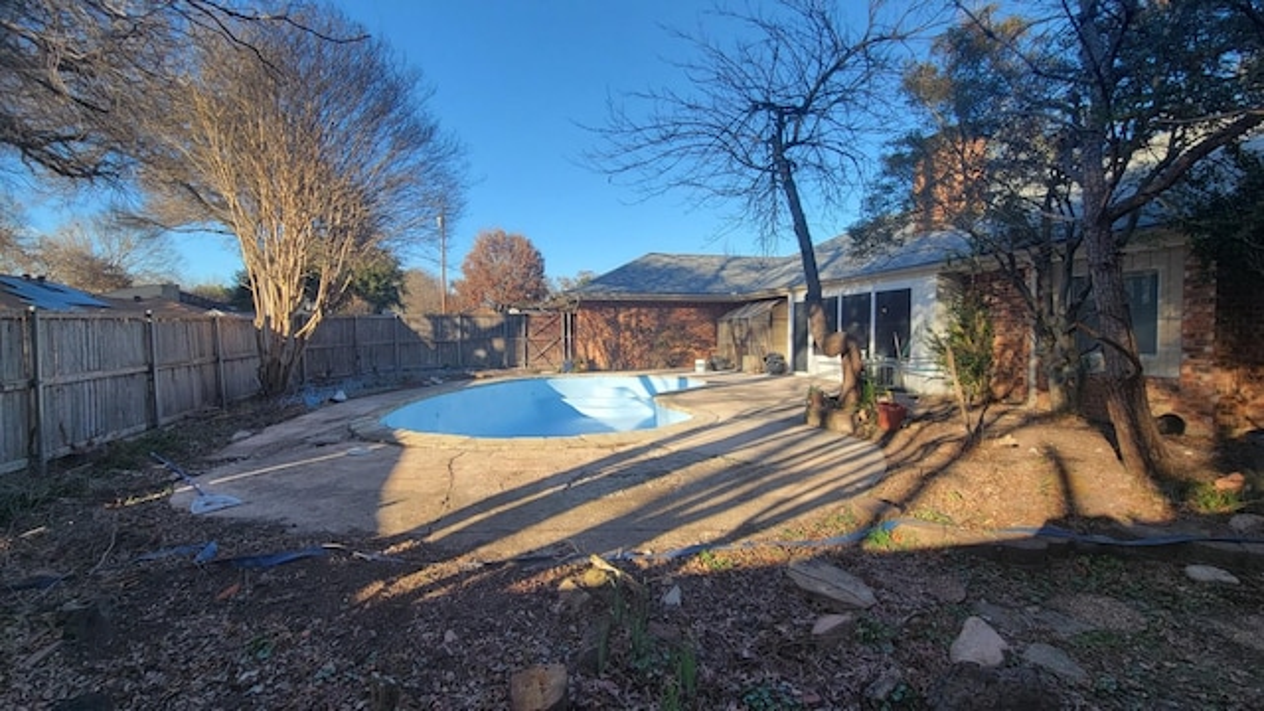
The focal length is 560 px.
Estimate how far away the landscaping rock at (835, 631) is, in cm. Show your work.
Edge pixels: (810, 630), (853, 629)
True size ~ 21.1 cm
Size in pixels = sqrt((853 - 810)**2 + (630 - 629)**2) = 43 px
Depth = focal length * true size / size in pixels = 560 * 21.1 / 43 = 274.8 cm
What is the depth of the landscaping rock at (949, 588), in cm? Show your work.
Edge pixels: (928, 588), (966, 592)
True size ~ 23.4 cm
Size in pixels = sqrt((966 - 928)**2 + (592 - 588)**2) = 38 px
Depth = focal length * true size / size in pixels = 560 * 23.4 / 38 = 344.8 cm
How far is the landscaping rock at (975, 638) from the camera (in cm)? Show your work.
Edge pixels: (949, 647), (1009, 647)
True size ~ 27.8 cm
Size in pixels = 1009 - 949 = 60 px
Depth = focal length * true size / size in pixels = 560 * 27.8 / 60 = 259.5 cm
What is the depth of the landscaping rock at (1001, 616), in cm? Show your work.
Edge pixels: (976, 603), (1027, 629)
True size ~ 31.7 cm
Size in pixels = sqrt((1027 - 976)**2 + (629 - 603)**2) = 57 px
Depth = focal length * true size / size in pixels = 560 * 31.7 / 57 = 311.4 cm
